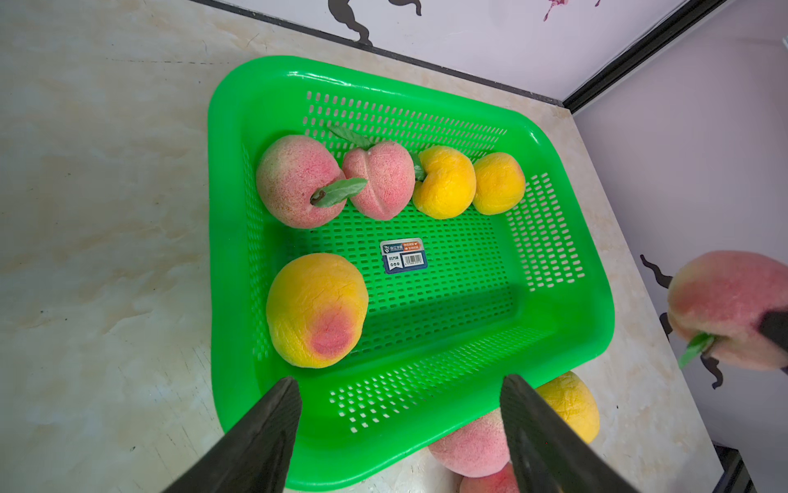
Please give the horizontal and the vertical move that line up the jaws with the larger pink peach seen at [299, 167]. Give it in inches.
left: 2.8 inches; up: 1.6 inches

Are my finger tips less than 3 inches off from the blushed yellow-orange peach seen at [318, 296]?
no

fingertips to the bright green perforated plastic basket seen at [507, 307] under 24 inches?
yes

What is the projected distance from the fingertips to the larger pink peach seen at [299, 167] along the approach direction? Give it in inches.
5.5 inches

